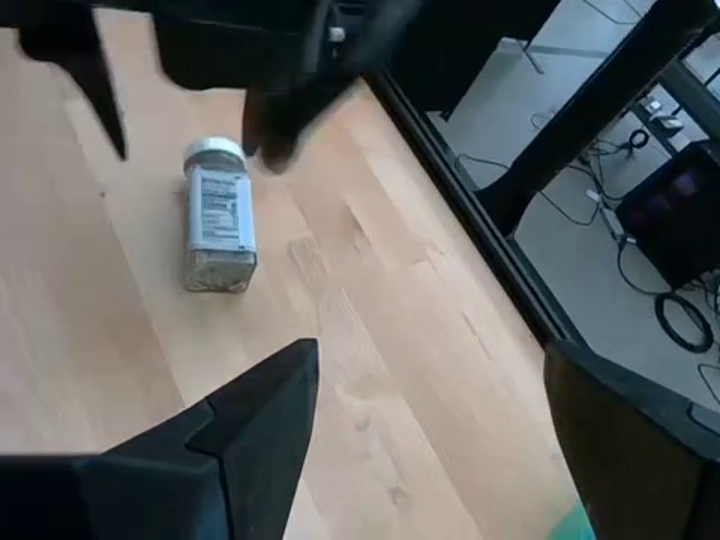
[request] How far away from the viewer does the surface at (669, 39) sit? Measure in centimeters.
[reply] about 119.4 centimeters
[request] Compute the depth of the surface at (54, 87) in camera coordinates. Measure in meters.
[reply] about 0.382 meters
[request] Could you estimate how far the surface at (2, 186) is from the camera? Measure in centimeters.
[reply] about 32.6 centimeters
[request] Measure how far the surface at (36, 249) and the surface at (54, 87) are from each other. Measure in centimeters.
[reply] about 14.8 centimeters
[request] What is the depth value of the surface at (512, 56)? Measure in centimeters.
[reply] about 277.1 centimeters
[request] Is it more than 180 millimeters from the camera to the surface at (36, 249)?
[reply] yes
